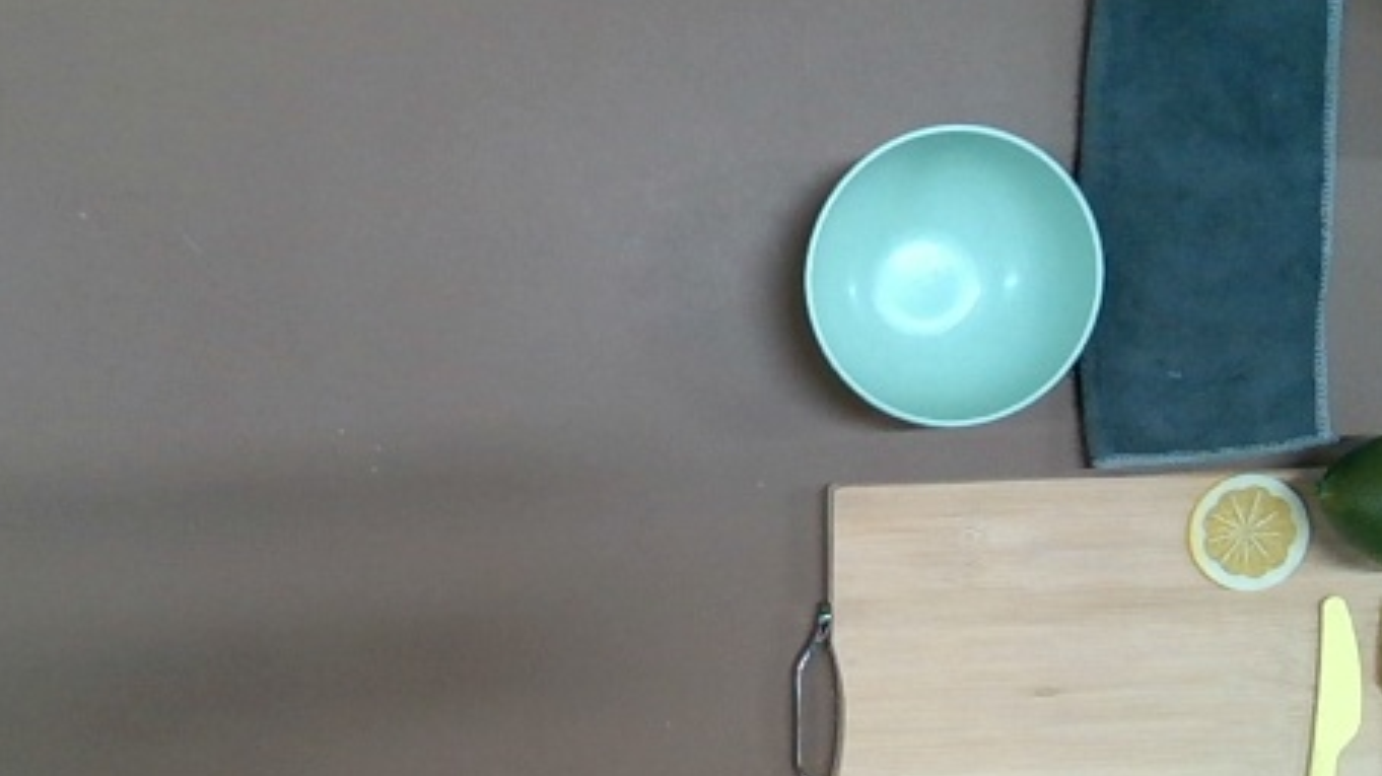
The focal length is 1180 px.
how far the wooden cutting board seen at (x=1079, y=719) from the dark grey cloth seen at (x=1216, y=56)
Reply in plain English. The direct distance between the wooden cutting board seen at (x=1079, y=719) and the dark grey cloth seen at (x=1216, y=56) works out to 13.0 inches.
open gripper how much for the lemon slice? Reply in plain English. The breadth of the lemon slice is about 2.3 inches.
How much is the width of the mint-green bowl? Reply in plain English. The mint-green bowl measures 5.3 inches across.
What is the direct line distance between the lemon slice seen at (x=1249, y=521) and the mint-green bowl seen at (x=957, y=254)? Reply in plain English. The segment joining the lemon slice seen at (x=1249, y=521) and the mint-green bowl seen at (x=957, y=254) has a length of 7.7 inches.
